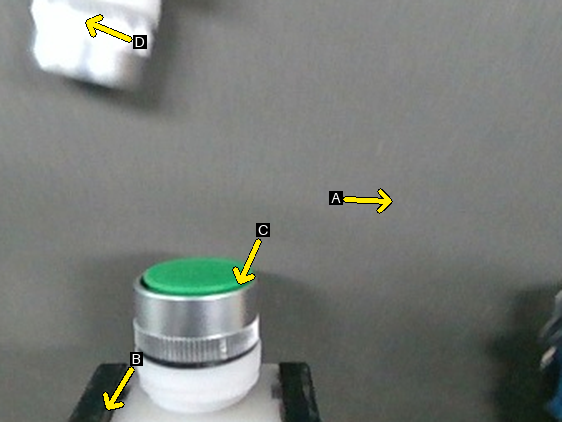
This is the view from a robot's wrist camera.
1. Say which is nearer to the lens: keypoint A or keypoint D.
keypoint D
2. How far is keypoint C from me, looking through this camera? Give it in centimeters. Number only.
14.4
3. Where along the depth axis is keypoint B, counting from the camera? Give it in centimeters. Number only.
14.0
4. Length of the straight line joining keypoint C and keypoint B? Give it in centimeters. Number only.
4.0
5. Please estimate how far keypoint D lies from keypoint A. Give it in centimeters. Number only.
8.9
